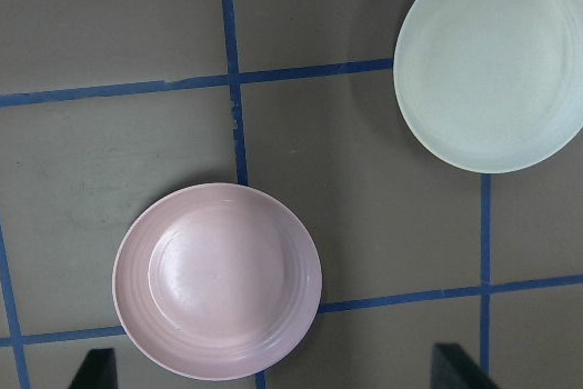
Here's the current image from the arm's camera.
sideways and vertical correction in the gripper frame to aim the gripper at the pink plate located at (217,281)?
Left by 0.027 metres, then down by 0.091 metres

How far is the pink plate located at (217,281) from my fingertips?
Approx. 0.366 metres

